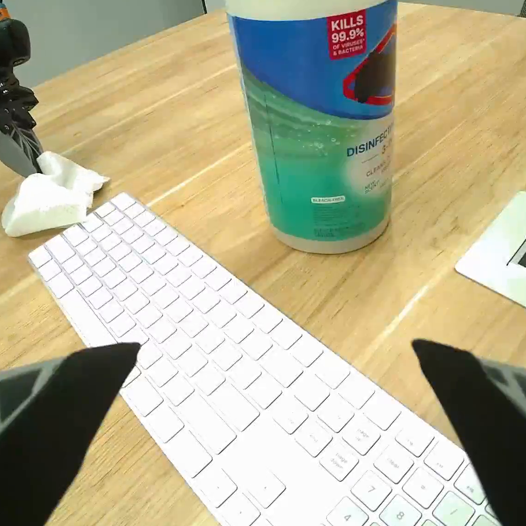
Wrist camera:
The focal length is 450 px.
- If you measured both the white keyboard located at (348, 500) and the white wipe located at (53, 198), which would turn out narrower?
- the white wipe
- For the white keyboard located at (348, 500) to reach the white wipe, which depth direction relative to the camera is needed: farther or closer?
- farther
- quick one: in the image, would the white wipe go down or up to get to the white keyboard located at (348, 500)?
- down
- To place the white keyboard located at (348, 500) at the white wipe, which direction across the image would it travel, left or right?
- left
